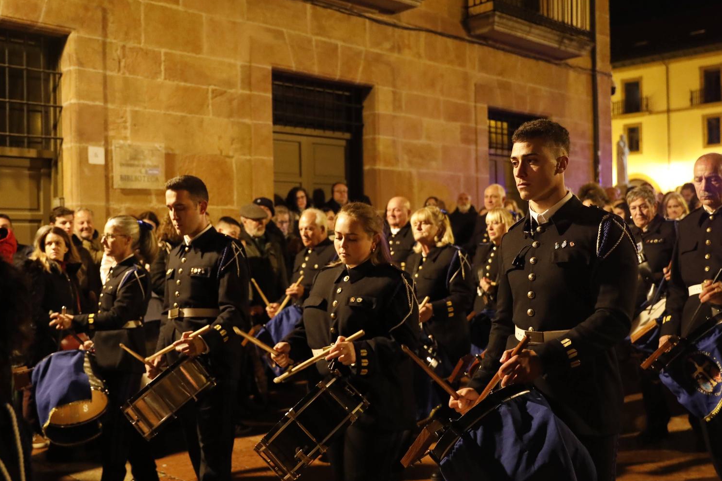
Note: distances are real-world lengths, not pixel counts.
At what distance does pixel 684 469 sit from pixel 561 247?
3.40m

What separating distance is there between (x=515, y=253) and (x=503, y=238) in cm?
18

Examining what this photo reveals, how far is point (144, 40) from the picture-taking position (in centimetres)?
915

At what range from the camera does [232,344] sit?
13.7ft

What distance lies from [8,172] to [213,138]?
2.45 meters

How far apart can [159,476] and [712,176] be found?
13.9 ft

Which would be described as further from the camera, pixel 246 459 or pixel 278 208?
pixel 278 208

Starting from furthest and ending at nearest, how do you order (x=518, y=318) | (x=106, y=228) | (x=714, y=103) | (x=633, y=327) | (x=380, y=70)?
(x=714, y=103)
(x=380, y=70)
(x=633, y=327)
(x=106, y=228)
(x=518, y=318)

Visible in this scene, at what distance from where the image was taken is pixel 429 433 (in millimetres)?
2726

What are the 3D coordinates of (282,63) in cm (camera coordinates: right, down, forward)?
(-107, -243, 1054)

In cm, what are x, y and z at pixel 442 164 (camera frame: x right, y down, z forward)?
(135, -126, 1274)

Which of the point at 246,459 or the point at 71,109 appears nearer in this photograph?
the point at 246,459

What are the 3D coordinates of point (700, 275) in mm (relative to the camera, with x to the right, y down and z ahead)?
(1951, 198, 4405)

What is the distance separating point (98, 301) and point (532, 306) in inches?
164

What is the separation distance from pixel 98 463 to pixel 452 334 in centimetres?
296

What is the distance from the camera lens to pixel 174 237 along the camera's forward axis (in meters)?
6.39

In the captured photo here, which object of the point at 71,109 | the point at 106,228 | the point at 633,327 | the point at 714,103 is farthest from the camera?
the point at 714,103

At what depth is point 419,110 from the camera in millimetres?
12364

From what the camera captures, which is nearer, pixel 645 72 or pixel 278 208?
pixel 278 208

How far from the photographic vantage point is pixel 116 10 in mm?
8907

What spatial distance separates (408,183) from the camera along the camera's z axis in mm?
12209

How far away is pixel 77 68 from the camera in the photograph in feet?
28.1

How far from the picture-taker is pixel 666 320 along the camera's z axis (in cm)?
453
